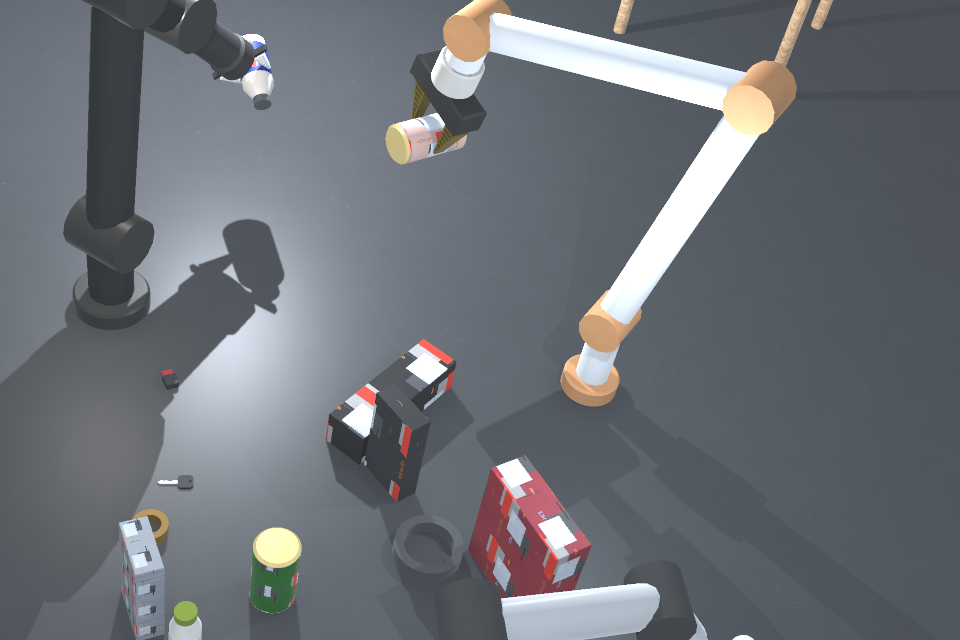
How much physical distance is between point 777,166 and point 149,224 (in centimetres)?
138.3

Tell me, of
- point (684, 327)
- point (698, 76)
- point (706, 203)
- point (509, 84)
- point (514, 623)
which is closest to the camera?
point (514, 623)

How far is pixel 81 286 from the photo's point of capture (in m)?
2.189

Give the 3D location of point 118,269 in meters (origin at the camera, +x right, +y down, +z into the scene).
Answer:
(-0.571, -0.080, 2.081)

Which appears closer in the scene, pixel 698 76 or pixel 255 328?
pixel 698 76

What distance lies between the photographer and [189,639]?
1.716 m

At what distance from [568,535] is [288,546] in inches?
15.05

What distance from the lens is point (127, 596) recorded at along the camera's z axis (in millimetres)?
1791

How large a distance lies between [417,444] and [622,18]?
1.481 m

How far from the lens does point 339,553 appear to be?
76.73 inches

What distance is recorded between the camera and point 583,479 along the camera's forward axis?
6.977 ft

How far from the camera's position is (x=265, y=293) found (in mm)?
2299

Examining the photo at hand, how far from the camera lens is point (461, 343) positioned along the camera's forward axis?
7.527 feet

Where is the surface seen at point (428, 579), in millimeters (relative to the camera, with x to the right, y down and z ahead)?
(-76, 381, 1934)

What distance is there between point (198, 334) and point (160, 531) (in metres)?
0.414

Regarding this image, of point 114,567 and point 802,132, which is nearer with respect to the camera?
point 114,567

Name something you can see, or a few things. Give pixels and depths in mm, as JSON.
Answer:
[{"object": "plug", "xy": [170, 379], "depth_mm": 2111}, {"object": "key", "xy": [181, 482], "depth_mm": 1986}]

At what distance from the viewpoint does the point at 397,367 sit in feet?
7.024
